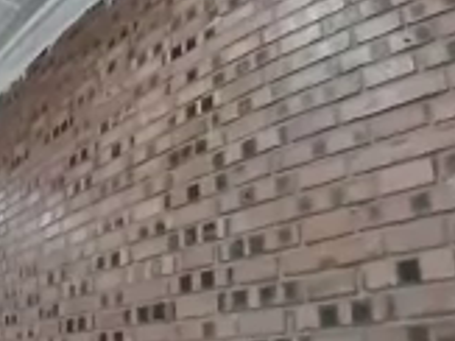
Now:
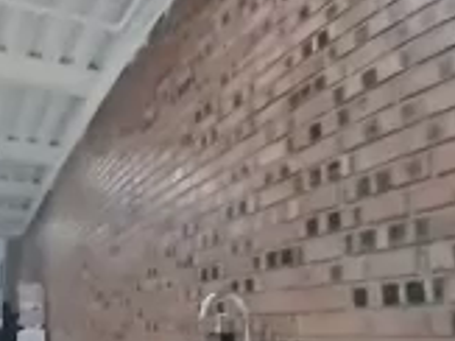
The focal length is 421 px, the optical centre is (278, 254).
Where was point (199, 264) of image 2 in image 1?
[64, 313]
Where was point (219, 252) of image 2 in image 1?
[87, 303]
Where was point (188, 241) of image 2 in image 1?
[53, 289]
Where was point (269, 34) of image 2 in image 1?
[154, 90]
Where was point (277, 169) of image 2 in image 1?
[153, 224]
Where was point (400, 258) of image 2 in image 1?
[270, 317]
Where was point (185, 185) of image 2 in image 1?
[54, 230]
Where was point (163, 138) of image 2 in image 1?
[32, 178]
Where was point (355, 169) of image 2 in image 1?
[230, 231]
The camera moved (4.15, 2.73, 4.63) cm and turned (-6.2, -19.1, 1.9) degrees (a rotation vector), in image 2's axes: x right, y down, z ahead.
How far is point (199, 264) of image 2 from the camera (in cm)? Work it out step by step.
In image 1: (64, 313)
Lens distortion: too large to triangulate
Estimated depth: about 147.1 cm
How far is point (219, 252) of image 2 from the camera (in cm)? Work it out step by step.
In image 1: (87, 303)
Lens distortion: too large to triangulate
Estimated depth: about 136.8 cm
